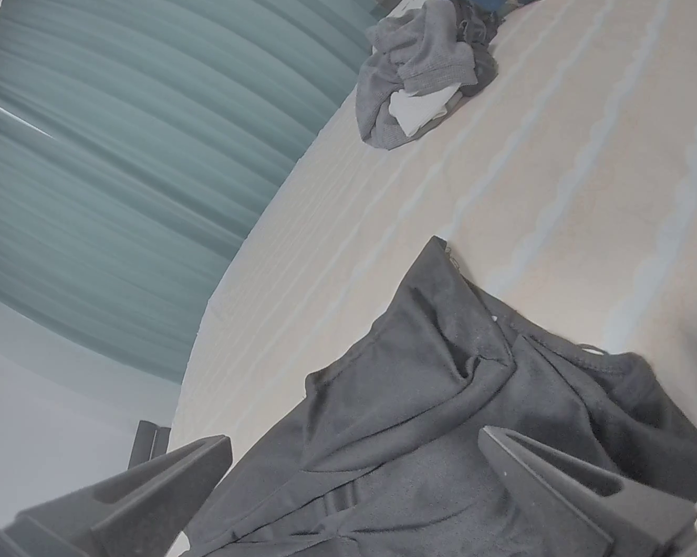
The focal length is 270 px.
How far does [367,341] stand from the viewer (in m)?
0.212

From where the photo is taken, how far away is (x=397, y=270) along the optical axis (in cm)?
25.3

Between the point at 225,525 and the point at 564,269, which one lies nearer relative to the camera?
the point at 564,269

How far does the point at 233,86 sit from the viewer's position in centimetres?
120.3

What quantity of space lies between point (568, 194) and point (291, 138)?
153.4 cm

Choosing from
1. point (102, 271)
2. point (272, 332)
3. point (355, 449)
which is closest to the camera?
point (355, 449)

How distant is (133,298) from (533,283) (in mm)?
2287

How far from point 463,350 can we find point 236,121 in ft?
5.270

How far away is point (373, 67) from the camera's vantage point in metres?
0.385

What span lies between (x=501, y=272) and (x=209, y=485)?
0.190 metres

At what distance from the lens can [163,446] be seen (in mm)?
1707

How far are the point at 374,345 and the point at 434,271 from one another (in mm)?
72

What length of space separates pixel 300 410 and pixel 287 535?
0.118 m

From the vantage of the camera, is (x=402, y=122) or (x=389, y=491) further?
(x=402, y=122)

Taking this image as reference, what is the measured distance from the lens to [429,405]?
0.136 m

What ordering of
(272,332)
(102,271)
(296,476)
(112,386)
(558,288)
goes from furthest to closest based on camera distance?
(112,386)
(102,271)
(272,332)
(296,476)
(558,288)

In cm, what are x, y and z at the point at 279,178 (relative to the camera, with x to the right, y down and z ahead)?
(-39.7, -58.4, 152.3)

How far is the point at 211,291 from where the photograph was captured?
1.806 m

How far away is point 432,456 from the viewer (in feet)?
0.417

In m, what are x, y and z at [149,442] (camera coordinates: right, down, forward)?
(-1.626, 1.294, 1.657)

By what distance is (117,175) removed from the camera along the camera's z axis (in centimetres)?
125.8

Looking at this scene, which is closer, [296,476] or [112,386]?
[296,476]

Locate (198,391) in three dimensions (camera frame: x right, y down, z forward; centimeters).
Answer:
(-45.8, 33.5, 71.9)
